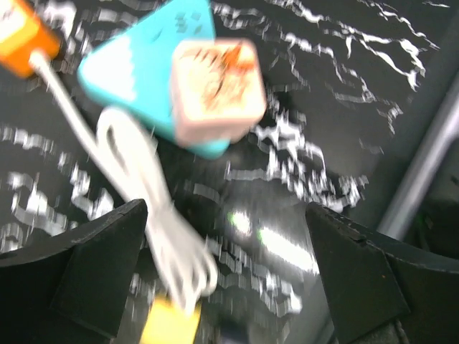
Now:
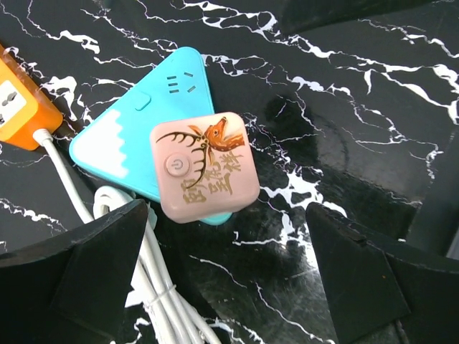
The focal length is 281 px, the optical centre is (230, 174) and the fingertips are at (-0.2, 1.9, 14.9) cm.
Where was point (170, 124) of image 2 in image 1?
[193, 45]
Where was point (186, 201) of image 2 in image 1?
[203, 111]
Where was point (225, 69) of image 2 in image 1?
[225, 22]
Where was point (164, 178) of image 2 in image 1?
[185, 91]
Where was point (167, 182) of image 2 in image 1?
[187, 94]
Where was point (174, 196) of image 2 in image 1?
[193, 106]
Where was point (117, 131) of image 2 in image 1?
[128, 57]
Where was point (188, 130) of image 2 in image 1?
[208, 53]
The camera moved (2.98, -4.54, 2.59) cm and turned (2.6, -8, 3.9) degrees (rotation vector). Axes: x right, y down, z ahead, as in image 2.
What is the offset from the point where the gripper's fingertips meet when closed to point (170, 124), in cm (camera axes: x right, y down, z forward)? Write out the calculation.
Match in image 1: (193, 45)
Lens distortion: small
With the camera's turn undone = (193, 45) rotated by (-2.6, 8, -3.9) degrees = (225, 63)
Shift in y = 63 - 124 = -61 px
Pixels from centre = 63 - 174 = -111 px
Depth = (focal length * move down - pixels from centre * move ahead) / shift = (281 * (-4.54) - (-111) * 2.59) / (-61) = (-1275.74 - (-287.49)) / (-61) = -988.25 / (-61) = 16.2 cm
Right of the camera = (x - centre x) * depth / focal length = (170 - 230) * 16.2 / 281 = -3.5 cm
Down from the camera = (y - centre y) * depth / focal length = (124 - 174) * 16.2 / 281 = -2.9 cm
Offset = (right, down, depth) - fingertips = (-3.5, -2.9, 16.2) - (-0.2, 1.9, 14.9) = (-3.3, -4.8, 1.3) cm
Between the fingers? no
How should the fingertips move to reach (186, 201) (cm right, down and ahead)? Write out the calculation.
Match in image 1: (203, 111)
Lens distortion: small
With the camera's turn undone = (203, 111) rotated by (-2.6, 8, -3.9) degrees = (239, 125)
Shift in y = 125 - 201 = -76 px
Pixels from centre = 125 - 174 = -49 px
Depth = (focal length * move down - pixels from centre * move ahead) / shift = (281 * (-4.54) - (-49) * 2.59) / (-76) = (-1275.74 - (-126.91)) / (-76) = -1148.83 / (-76) = 15.1 cm
Right of the camera = (x - centre x) * depth / focal length = (186 - 230) * 15.1 / 281 = -2.4 cm
Down from the camera = (y - centre y) * depth / focal length = (201 - 174) * 15.1 / 281 = 1.5 cm
Offset = (right, down, depth) - fingertips = (-2.4, 1.5, 15.1) - (-0.2, 1.9, 14.9) = (-2.2, -0.4, 0.2) cm
Between the fingers? maybe
